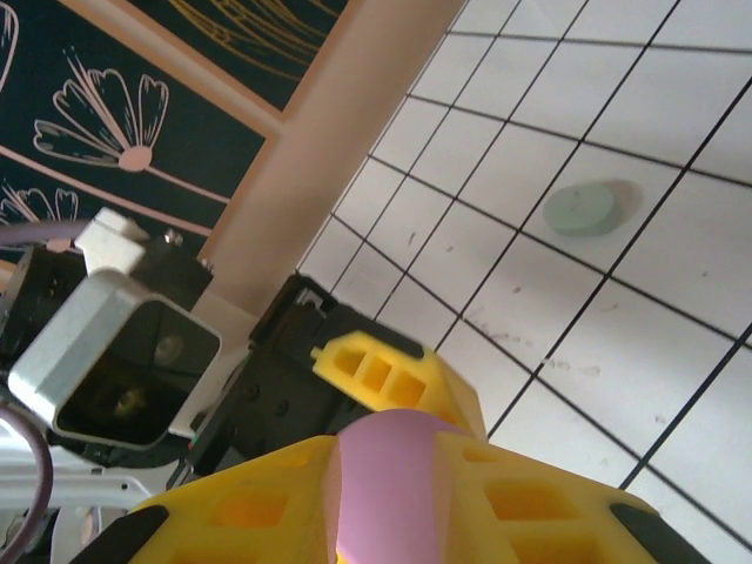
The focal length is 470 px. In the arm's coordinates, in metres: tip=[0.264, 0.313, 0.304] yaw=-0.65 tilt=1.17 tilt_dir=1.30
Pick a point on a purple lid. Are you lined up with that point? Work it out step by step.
Purple lid: pixel (388, 482)
Spot straight below the gripper: (707, 532)
Error right in the image ~ -0.014 m
Error up in the image ~ -0.001 m
Image right, in the arm's axes = (cos(yaw), sin(yaw)) = (cos(-0.65), sin(-0.65)) = (0.796, -0.605)
Image up, in the arm's axes = (-sin(yaw), cos(yaw)) = (0.605, 0.796)
Move = error right * image right + error up * image up = -0.014 * (0.796, -0.605) + (-0.001) * (0.605, 0.796) = (-0.012, 0.008) m
New position = tip + move = (0.264, 0.313) + (-0.012, 0.008) = (0.252, 0.321) m
Length of the move = sqrt((-0.012)**2 + 0.008**2) = 0.014 m
Lined up (within 0.02 m)? 0.014 < 0.02, so yes
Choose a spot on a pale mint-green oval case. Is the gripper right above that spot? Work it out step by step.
Pale mint-green oval case: pixel (588, 207)
Spot straight below the gripper: (707, 532)
Error right in the image ~ 0.002 m
Error up in the image ~ 0.233 m
Image right, in the arm's axes = (cos(yaw), sin(yaw)) = (cos(-0.65), sin(-0.65)) = (0.796, -0.605)
Image up, in the arm's axes = (-sin(yaw), cos(yaw)) = (0.605, 0.796)
Move = error right * image right + error up * image up = 0.002 * (0.796, -0.605) + 0.233 * (0.605, 0.796) = (0.143, 0.184) m
New position = tip + move = (0.264, 0.313) + (0.143, 0.184) = (0.407, 0.497) m
Length of the move = sqrt(0.143**2 + 0.184**2) = 0.233 m
Lined up (within 0.02 m)? 0.233 >= 0.02, so no
